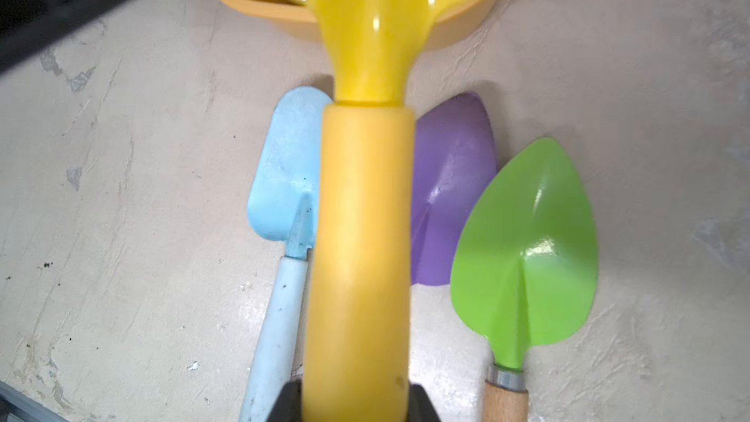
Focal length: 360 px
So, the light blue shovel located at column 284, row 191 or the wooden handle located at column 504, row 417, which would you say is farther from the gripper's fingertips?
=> The light blue shovel
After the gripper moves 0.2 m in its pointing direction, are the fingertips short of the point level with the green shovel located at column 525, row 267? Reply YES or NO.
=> NO
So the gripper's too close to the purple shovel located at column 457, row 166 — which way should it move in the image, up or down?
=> Down
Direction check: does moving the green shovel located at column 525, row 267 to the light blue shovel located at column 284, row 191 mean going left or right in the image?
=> Left
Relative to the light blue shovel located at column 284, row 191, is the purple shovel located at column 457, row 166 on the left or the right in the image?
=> Right
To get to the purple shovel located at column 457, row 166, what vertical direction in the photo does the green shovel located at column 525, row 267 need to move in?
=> Up
